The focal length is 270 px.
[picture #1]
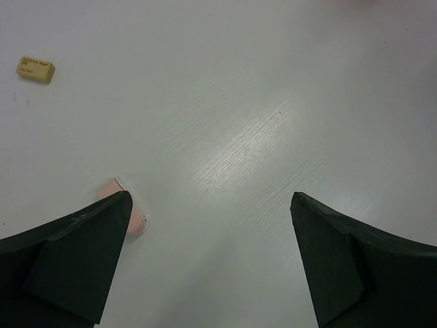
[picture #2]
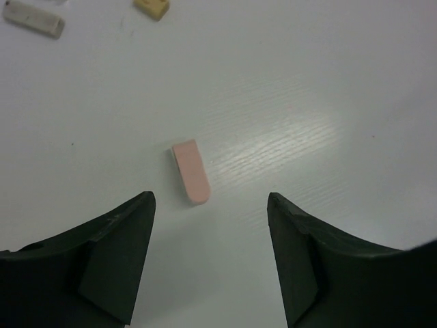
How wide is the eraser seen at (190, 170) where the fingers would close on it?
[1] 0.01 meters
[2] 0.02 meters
[2] 0.02 meters

